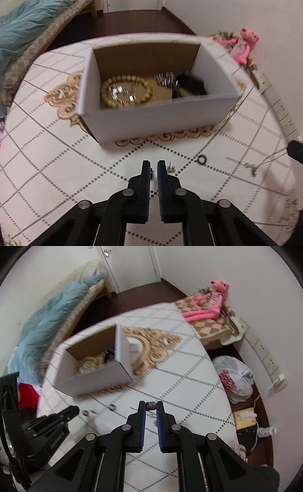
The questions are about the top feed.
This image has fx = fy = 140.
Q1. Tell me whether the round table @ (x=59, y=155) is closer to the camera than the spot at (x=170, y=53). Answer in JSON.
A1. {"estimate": true}

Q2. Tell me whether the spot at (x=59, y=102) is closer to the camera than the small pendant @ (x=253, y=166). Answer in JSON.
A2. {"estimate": false}

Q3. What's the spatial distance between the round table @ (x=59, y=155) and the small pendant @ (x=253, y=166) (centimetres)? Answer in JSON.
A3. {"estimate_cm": 28.7}

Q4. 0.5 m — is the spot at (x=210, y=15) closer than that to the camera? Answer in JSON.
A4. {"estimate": false}

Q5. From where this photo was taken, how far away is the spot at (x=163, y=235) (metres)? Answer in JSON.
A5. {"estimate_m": 0.124}

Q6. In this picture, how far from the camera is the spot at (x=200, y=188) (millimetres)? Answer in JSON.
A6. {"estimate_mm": 155}

